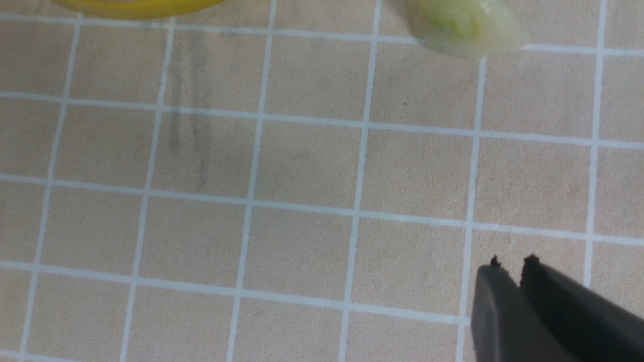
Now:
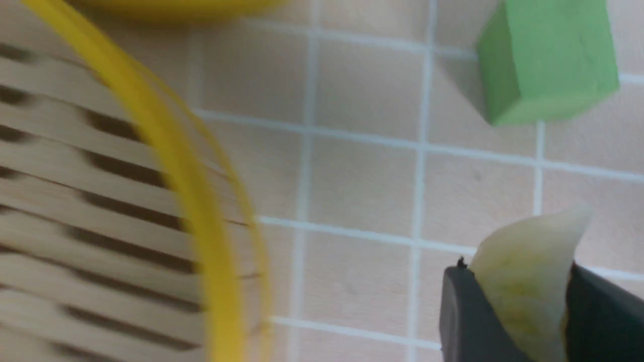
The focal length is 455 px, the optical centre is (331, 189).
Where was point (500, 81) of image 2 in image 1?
out of view
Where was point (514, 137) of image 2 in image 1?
out of view
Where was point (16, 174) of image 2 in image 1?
out of view
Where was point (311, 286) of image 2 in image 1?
out of view
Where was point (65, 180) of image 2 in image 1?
out of view
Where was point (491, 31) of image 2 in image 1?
out of view
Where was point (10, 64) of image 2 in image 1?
out of view
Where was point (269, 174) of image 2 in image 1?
out of view
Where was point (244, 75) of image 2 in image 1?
out of view
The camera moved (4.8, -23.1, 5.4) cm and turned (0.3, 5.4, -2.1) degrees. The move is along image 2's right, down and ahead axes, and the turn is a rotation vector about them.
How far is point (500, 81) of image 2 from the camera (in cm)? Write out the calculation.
Match in image 1: out of view, so can't triangulate
Depth ≈ 15.7 cm
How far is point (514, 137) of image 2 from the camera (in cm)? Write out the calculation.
Match in image 1: out of view, so can't triangulate
Depth ≈ 17.3 cm
